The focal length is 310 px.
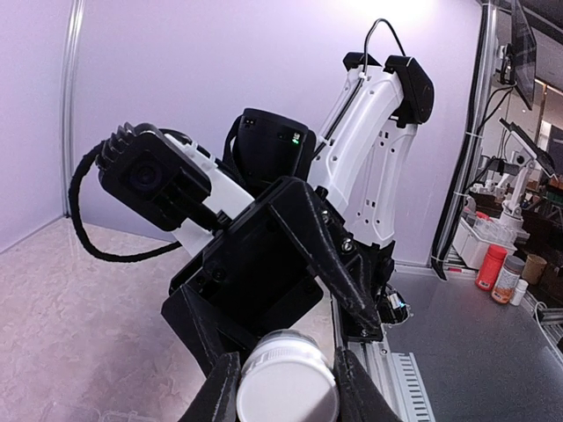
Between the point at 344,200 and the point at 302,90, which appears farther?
the point at 302,90

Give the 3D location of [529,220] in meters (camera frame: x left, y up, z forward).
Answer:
(-3.176, -0.112, 3.130)

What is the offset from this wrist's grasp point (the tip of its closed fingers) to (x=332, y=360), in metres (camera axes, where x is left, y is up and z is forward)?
(-0.071, -0.167, 0.323)

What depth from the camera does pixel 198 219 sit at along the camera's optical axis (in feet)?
0.523

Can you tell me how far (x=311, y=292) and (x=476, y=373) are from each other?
430mm

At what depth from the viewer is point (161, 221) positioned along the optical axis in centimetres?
14.0

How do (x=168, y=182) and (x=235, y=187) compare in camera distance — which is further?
(x=235, y=187)

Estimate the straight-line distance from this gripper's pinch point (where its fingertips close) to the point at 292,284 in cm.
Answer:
7.6

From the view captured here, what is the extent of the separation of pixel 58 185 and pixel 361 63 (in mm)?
805

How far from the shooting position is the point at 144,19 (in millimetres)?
595

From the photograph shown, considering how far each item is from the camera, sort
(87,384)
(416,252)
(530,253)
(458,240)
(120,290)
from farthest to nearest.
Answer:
1. (530,253)
2. (458,240)
3. (416,252)
4. (120,290)
5. (87,384)

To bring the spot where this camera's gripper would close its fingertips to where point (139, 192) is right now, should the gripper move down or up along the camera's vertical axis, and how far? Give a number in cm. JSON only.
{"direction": "up", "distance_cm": 5.9}

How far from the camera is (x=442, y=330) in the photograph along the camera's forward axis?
0.497m

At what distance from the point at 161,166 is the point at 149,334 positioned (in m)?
0.372

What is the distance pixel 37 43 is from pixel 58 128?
243mm

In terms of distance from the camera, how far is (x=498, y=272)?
24.34 inches

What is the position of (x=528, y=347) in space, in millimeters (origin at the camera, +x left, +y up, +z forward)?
(-488, -271, 440)

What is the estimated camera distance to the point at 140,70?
639 mm

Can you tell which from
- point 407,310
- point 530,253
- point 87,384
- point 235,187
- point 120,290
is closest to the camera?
point 235,187

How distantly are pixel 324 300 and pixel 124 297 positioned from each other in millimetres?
361

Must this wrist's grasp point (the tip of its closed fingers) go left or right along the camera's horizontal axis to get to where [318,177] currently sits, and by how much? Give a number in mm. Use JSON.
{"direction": "right", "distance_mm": 34}

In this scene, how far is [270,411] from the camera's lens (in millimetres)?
72

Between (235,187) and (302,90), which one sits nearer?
(235,187)

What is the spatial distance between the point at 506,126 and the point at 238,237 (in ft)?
2.209

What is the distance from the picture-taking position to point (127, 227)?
77.3cm

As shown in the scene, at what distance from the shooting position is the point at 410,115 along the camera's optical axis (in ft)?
1.248

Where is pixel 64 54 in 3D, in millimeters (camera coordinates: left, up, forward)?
(568, 408, 598)
